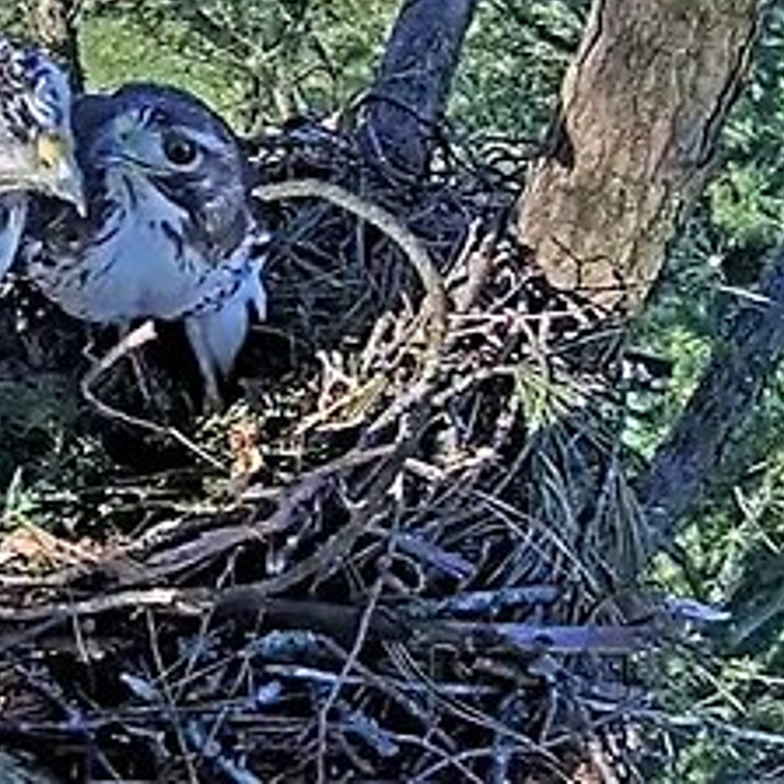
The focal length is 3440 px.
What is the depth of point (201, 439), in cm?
250.0
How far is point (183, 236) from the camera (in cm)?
244.5
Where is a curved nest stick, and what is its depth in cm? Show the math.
Pixel: (369, 218)
Opposite edges: (85, 400), (435, 267)
Size in the image = √((435 − 85)² + (400 − 267)²) = 374 px
Real size ≈ 27.0 cm
Depth = focal length × real size ÷ size in the image = 3440 × 27.0 ÷ 374 = 248.3 cm
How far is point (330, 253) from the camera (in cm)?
267.8
